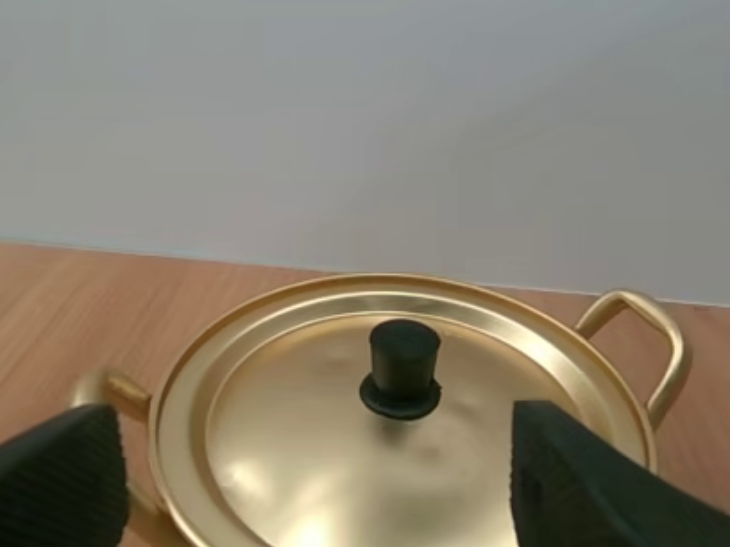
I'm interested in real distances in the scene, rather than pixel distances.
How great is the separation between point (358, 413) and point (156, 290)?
0.223 metres

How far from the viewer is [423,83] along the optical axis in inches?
14.98

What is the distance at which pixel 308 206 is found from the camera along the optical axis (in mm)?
426

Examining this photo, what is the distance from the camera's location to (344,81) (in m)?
0.383

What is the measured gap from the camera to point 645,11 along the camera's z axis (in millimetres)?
352

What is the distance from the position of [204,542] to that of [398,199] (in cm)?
27.3

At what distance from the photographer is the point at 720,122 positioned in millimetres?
380

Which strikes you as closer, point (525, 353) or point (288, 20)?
point (525, 353)

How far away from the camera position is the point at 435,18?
36.2cm

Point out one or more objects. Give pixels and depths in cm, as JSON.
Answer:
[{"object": "black knob", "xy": [403, 367], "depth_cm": 22.0}]

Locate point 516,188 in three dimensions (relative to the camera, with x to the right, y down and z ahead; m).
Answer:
(0.090, -0.051, 0.410)

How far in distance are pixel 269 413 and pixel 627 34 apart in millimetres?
276

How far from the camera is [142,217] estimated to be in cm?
43.5

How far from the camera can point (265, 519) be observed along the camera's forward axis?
0.189m

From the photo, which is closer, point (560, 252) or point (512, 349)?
point (512, 349)

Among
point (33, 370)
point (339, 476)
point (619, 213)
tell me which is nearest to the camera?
point (339, 476)

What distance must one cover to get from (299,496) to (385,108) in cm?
25.0

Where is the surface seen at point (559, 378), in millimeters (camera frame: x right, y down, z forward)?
(73, 39, 261)
